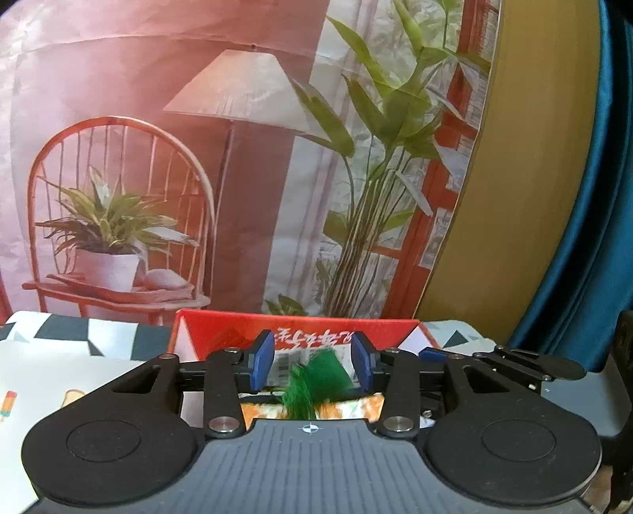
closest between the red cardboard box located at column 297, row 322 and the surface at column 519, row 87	The red cardboard box located at column 297, row 322.
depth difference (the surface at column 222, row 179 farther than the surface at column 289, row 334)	5.2 inches.
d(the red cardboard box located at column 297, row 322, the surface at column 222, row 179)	11.1 inches.
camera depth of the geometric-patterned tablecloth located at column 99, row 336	14.5 inches.
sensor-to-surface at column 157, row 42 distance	12.4 inches.
